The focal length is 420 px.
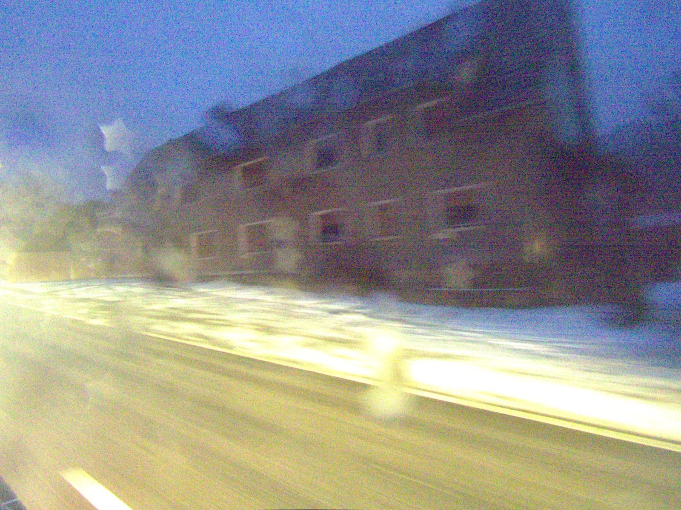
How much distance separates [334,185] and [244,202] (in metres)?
5.30

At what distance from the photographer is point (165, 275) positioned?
23923mm

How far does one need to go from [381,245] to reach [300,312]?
5454 millimetres

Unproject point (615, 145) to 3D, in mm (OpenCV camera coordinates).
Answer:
(6850, -2648, 11076)

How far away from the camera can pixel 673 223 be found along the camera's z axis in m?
34.8

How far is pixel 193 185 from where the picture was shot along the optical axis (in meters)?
22.5

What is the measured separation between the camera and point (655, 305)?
1302 centimetres

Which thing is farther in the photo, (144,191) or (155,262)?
(144,191)

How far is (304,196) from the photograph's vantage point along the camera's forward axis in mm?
17521

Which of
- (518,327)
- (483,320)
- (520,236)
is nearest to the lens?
(518,327)

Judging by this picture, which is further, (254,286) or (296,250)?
(296,250)

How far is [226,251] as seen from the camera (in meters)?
20.7

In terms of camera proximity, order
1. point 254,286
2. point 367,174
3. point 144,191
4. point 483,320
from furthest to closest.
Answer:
point 144,191 → point 254,286 → point 367,174 → point 483,320

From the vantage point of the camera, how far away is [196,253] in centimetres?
2269

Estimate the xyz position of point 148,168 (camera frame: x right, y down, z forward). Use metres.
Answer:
(-14.46, -6.30, 31.07)

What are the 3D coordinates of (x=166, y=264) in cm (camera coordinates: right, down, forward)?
(-1034, 58, 2460)

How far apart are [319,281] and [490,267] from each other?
6.83 metres

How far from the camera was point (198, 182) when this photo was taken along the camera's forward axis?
2207 centimetres

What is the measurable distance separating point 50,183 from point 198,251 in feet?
221

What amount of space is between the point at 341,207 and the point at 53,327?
1015cm

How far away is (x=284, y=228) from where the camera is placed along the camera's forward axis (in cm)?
1828

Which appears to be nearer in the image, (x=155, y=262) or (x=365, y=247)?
(x=365, y=247)

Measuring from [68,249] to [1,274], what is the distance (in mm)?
5858
